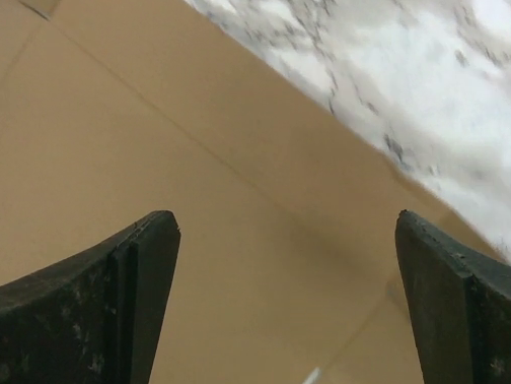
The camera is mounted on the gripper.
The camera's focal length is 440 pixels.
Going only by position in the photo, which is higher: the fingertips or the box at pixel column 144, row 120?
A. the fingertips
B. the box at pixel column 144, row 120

B.

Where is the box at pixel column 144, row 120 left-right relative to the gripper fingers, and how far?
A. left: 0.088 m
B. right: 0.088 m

A.

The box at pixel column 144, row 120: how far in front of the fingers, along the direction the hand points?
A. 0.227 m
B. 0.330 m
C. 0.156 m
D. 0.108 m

D.

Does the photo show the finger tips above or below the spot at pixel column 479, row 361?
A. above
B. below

A.

